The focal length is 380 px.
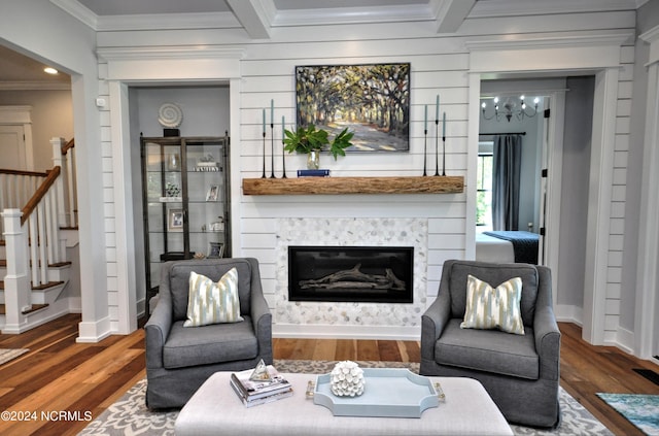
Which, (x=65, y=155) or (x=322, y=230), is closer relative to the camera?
(x=322, y=230)

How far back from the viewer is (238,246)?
147 inches

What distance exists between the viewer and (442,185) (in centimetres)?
336

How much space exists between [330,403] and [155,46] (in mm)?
3519

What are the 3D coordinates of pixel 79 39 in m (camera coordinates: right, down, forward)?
(-2.26, -1.61, 3.48)

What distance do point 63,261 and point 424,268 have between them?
4091 millimetres

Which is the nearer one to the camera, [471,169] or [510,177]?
[471,169]

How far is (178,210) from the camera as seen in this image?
4043mm

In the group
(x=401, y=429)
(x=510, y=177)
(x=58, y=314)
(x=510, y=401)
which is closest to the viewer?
(x=401, y=429)

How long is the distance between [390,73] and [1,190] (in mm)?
4783

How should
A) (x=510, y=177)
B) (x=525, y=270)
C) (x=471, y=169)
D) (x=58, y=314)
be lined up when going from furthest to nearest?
(x=510, y=177), (x=58, y=314), (x=471, y=169), (x=525, y=270)

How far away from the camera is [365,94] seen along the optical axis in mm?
3555

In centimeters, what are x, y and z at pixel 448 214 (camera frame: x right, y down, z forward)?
(111, -3, 357)

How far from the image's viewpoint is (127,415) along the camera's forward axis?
2344 millimetres

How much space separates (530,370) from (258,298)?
1804mm

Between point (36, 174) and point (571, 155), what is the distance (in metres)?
6.49

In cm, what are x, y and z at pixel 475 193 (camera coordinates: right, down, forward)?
(133, -22, 349)

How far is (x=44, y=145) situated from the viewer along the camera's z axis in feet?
17.7

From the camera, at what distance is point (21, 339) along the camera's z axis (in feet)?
12.0

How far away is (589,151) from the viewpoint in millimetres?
3881

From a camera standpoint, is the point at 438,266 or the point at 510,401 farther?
the point at 438,266

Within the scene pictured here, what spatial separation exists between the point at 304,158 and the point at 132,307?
7.50ft

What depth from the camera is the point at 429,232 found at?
3.60 m
